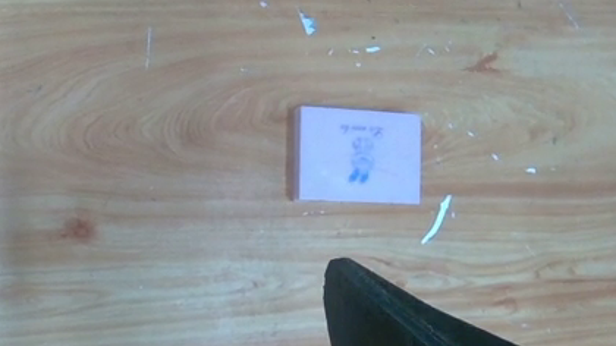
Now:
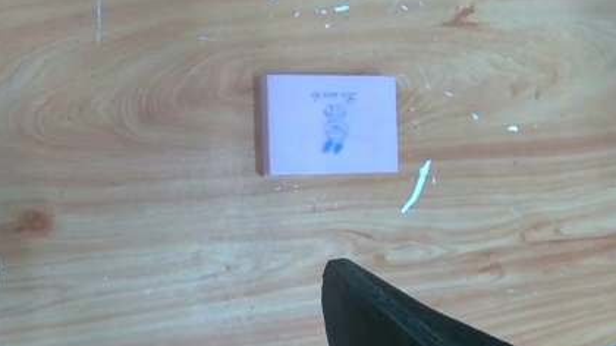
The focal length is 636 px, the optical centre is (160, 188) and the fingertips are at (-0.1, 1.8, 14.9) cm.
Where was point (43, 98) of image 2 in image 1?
[93, 116]
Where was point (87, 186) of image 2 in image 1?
[128, 200]
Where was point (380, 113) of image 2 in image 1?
[405, 148]
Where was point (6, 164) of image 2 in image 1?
[56, 175]
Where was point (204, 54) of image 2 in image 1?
[243, 85]
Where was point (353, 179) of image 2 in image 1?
[377, 209]
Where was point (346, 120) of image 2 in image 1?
[373, 153]
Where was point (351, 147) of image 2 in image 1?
[376, 178]
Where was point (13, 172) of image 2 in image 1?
[62, 182]
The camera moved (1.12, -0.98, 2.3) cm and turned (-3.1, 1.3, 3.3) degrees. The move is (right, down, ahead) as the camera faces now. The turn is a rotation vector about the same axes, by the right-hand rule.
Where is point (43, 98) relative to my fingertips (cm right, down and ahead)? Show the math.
Match in image 1: (93, 116)
Lens distortion: small
Corrected for the turn = (93, 116) rotated by (3.1, -1.3, -3.3) degrees = (73, 85)
Parallax in x = 73 − 43 = 30 px
Pixels from centre = 73 − 160 = -87 px
Depth = (focal length × move right − pixels from centre × move ahead) / parallax = (636 × 1.12 − (-87) × 2.3) / 30 = (712.32 − (-200.1)) / 30 = 912.42 / 30 = 30.4 cm
Right of the camera = (x − centre x) × depth / focal length = (43 − 160) × 30.4 / 636 = -5.6 cm
Down from the camera = (y − centre y) × depth / focal length = (98 − 188) × 30.4 / 636 = -4.3 cm
Offset = (right, down, depth) − fingertips = (-5.6, -4.3, 30.4) − (-0.1, 1.8, 14.9) = (-5.5, -6.1, 15.5) cm
Is that point where the fingertips would close? no
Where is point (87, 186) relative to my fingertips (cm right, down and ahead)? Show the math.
Match in image 1: (128, 200)
Lens distortion: small
Corrected for the turn = (128, 200) rotated by (3.1, -1.3, -3.3) degrees = (113, 168)
Parallax in x = 113 − 87 = 26 px
Pixels from centre = 113 − 160 = -47 px
Depth = (focal length × move right − pixels from centre × move ahead) / parallax = (636 × 1.12 − (-47) × 2.3) / 26 = (712.32 − (-108.1)) / 26 = 820.42 / 26 = 31.6 cm
Right of the camera = (x − centre x) × depth / focal length = (87 − 160) × 31.6 / 636 = -3.6 cm
Down from the camera = (y − centre y) × depth / focal length = (186 − 188) × 31.6 / 636 = -0.1 cm
Offset = (right, down, depth) − fingertips = (-3.6, -0.1, 31.6) − (-0.1, 1.8, 14.9) = (-3.5, -1.9, 16.7) cm
Is that point where the fingertips would close? no
